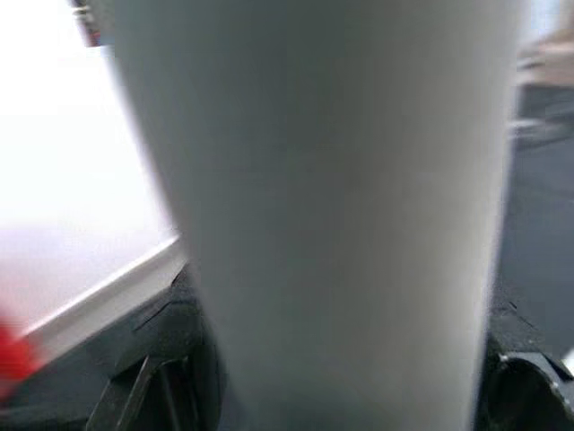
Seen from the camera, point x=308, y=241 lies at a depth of 5.0 centimeters.
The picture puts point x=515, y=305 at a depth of 6.7 centimeters.
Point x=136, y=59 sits 4.6 centimeters from the camera.
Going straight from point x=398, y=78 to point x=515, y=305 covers 5.1 centimeters.
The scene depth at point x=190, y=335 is 6.4 centimeters.
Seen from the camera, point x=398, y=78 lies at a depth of 4.0 centimeters.
